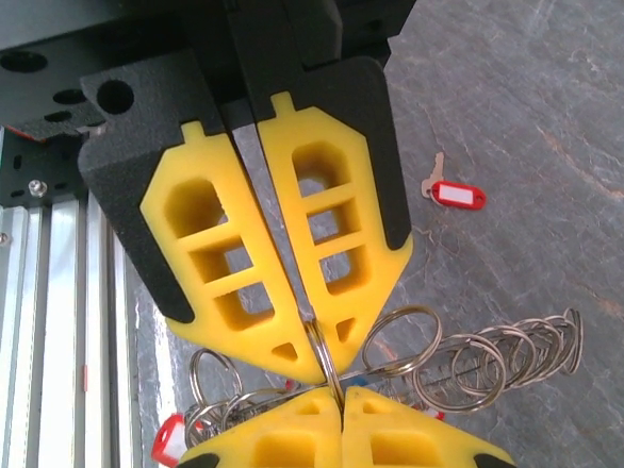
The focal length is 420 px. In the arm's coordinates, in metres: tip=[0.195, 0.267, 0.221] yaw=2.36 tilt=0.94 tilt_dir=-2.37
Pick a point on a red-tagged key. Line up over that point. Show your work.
Red-tagged key: pixel (448, 194)
Where the gripper would land: (338, 448)
Offset right in the picture ≈ 0.093 m
Offset up in the picture ≈ 0.200 m
Picture right, in the arm's axes = (cos(yaw), sin(yaw)) = (cos(2.36), sin(2.36)) = (-0.710, 0.704)
Picture up, in the arm's axes = (-sin(yaw), cos(yaw)) = (-0.704, -0.710)
Move = offset right * picture right + offset up * picture up = 0.093 * (-0.710, 0.704) + 0.200 * (-0.704, -0.710) = (-0.207, -0.077) m
New position = tip + move = (0.195, 0.267) + (-0.207, -0.077) = (-0.012, 0.190) m
Length of the move = sqrt((-0.207)^2 + (-0.077)^2) = 0.221 m
Already lined up (within 0.02 m)? 0.221 >= 0.02, so no
